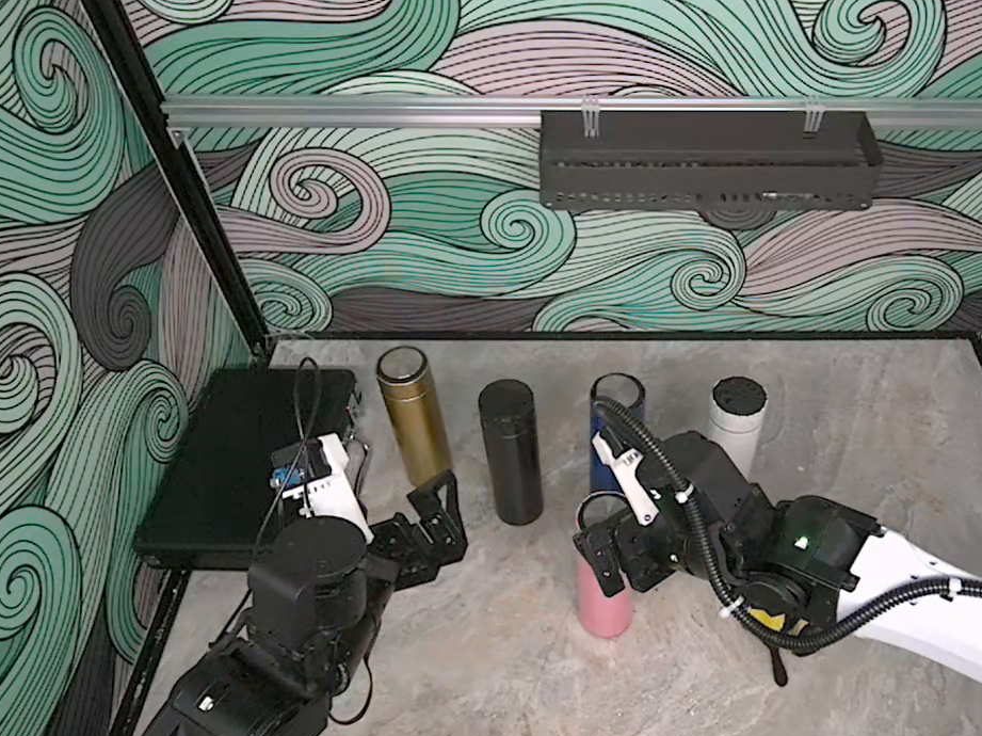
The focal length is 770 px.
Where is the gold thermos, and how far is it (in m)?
(406, 380), 0.894 m
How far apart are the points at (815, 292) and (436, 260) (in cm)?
59.5
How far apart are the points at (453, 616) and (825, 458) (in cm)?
55.0
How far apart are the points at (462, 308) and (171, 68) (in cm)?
49.5
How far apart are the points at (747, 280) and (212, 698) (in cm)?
95.1
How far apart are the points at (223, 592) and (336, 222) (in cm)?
52.9
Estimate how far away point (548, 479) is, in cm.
106.3
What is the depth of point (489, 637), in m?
0.921
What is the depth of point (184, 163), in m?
1.015
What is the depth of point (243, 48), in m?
0.935
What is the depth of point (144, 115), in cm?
95.6
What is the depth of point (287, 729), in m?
0.475
